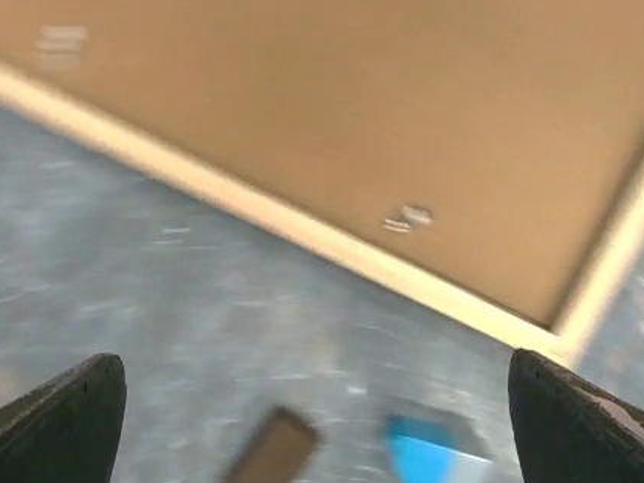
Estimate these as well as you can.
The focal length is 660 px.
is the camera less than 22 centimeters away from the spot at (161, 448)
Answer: No
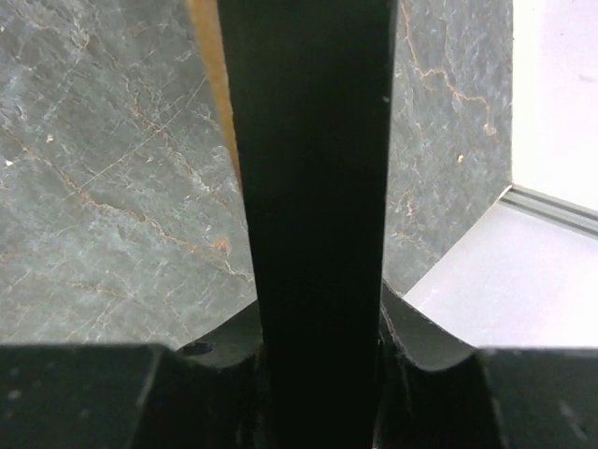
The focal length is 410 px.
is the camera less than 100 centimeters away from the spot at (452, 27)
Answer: Yes
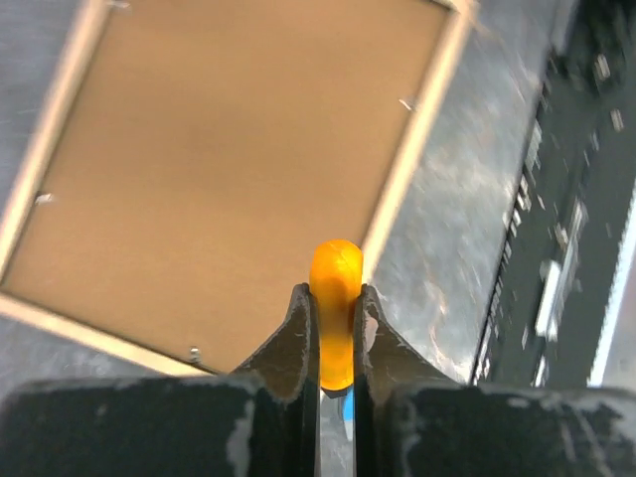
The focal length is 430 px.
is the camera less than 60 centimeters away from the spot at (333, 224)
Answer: Yes
